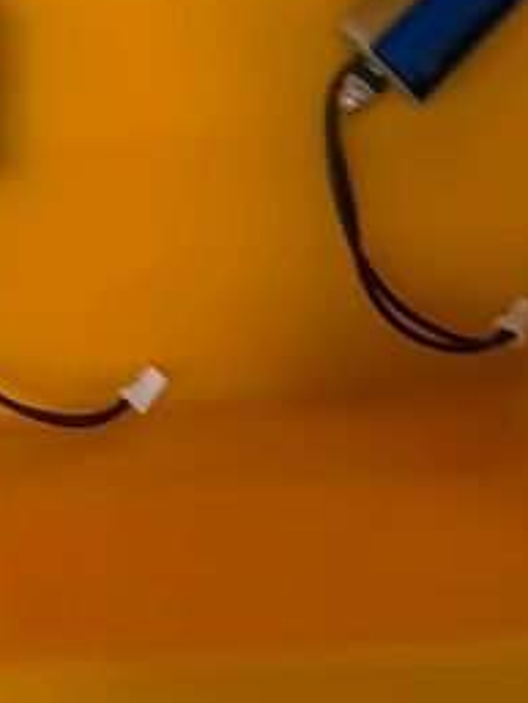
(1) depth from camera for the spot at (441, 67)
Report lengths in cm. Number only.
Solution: 17.2
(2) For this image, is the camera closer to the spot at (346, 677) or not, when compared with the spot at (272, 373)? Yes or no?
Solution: Yes
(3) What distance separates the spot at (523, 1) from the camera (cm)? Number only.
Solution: 17.1
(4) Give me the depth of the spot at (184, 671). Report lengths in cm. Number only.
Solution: 15.8
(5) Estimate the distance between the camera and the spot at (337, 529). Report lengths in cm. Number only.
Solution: 18.3
